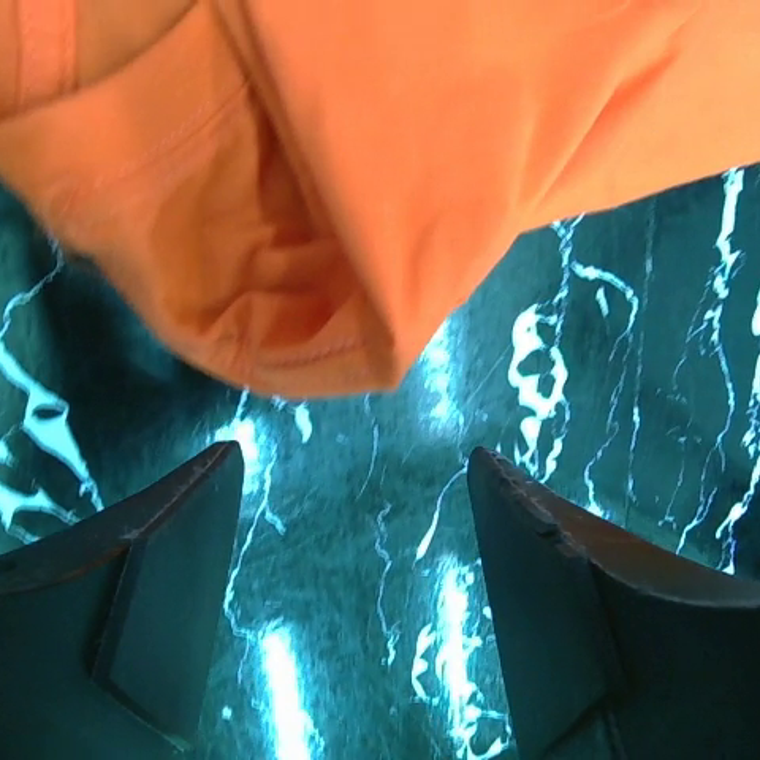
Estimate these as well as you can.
**What is the current distance between the fingertips and the orange cloth seen at (295, 178)?
[A] 0.039m [B] 0.021m [C] 0.136m [D] 0.073m**
[D]

